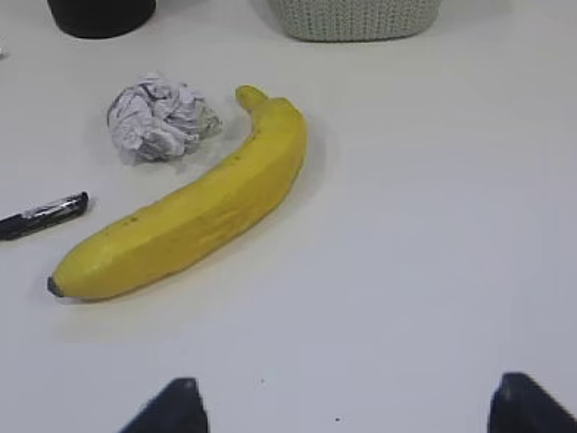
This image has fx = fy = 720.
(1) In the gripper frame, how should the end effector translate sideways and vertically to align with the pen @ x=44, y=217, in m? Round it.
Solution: To line the gripper up with the pen @ x=44, y=217 in its own frame, it should move 0.17 m to the left and 0.09 m down.
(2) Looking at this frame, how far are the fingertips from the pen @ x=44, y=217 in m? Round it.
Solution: The fingertips are 0.36 m from the pen @ x=44, y=217.
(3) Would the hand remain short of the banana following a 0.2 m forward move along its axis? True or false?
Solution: true
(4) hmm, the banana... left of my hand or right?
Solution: Should be left.
